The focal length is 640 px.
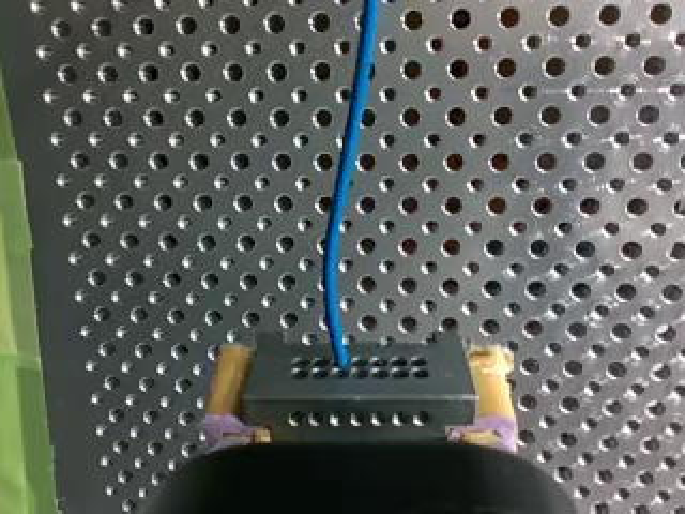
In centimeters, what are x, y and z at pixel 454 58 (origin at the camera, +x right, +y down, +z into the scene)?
(4.8, -8.5, 28.0)

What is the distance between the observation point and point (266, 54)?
0.955 ft

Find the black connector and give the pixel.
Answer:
[358, 384]

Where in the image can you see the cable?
(345, 180)

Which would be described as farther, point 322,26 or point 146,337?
point 146,337

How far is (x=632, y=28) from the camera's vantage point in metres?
0.27

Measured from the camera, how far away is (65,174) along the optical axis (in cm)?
32.2

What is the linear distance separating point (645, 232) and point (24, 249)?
30.4 centimetres

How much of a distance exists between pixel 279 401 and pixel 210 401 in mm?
15

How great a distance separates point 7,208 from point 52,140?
46 mm

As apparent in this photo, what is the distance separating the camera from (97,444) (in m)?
0.37

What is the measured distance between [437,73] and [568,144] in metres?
0.07

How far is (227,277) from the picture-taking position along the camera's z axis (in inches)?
12.78

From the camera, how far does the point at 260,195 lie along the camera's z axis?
12.21 inches

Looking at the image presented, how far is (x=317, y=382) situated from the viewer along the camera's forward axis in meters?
0.12

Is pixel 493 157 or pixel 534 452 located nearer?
pixel 493 157

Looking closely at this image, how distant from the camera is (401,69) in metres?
0.28

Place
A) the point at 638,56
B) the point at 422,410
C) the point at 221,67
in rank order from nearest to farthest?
the point at 422,410, the point at 638,56, the point at 221,67

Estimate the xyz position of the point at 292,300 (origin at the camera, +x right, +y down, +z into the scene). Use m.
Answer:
(-0.025, 0.022, 0.323)
